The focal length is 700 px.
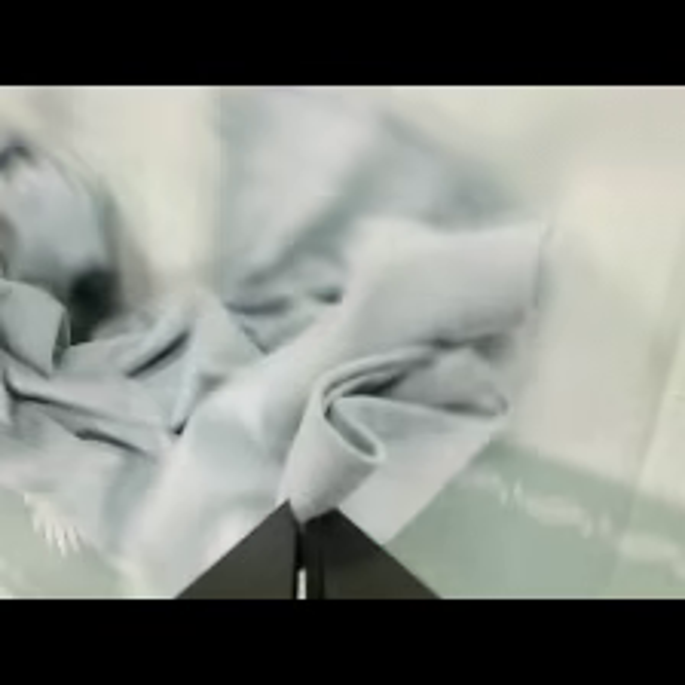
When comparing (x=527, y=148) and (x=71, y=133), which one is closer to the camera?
(x=527, y=148)

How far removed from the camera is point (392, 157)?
0.945ft

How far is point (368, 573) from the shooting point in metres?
0.141

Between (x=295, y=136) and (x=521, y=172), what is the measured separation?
113 mm

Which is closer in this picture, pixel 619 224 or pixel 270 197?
pixel 619 224

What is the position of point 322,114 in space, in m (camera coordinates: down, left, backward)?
(-0.117, -0.011, -0.308)

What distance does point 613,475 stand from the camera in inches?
9.96

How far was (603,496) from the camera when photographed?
0.842 ft

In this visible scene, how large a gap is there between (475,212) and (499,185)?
0.046 feet

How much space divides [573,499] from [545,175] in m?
0.120

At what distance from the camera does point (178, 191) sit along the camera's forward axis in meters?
0.386

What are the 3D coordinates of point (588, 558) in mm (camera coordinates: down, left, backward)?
(67, -109, -264)

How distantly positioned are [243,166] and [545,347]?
0.579ft

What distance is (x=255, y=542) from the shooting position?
0.161 m

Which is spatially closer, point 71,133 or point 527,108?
point 527,108

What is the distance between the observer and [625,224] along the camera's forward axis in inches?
9.18

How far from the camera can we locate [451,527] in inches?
11.81

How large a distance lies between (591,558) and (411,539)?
0.079 meters

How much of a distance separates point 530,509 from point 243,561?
168mm

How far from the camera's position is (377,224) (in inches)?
11.87

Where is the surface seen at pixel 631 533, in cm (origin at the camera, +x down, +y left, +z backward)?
(5.5, -12.0, -25.2)
